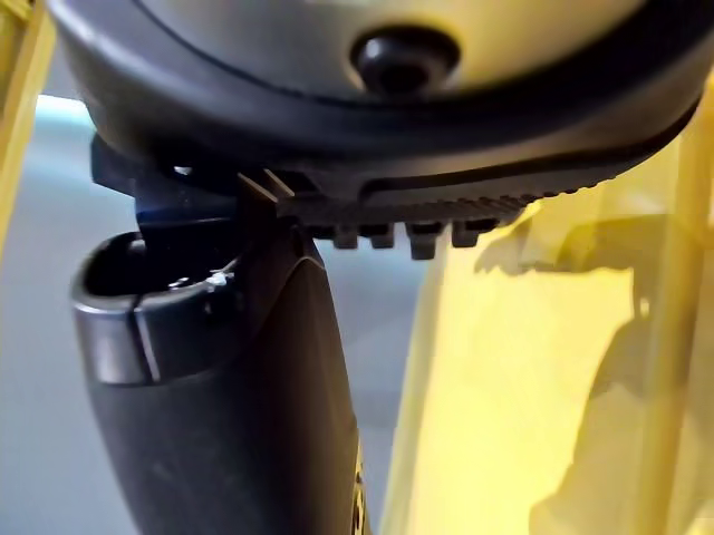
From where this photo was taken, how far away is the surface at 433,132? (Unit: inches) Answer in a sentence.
The z-distance from the camera to the surface at 433,132 is 2.2 inches.
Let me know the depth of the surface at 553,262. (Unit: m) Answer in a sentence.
The surface at 553,262 appears at a camera distance of 0.149 metres.
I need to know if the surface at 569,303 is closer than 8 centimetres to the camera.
Nope
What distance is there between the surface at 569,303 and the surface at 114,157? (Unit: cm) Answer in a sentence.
The real-world distance between the surface at 569,303 and the surface at 114,157 is approximately 16.0 centimetres.
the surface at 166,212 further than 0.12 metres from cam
Nope
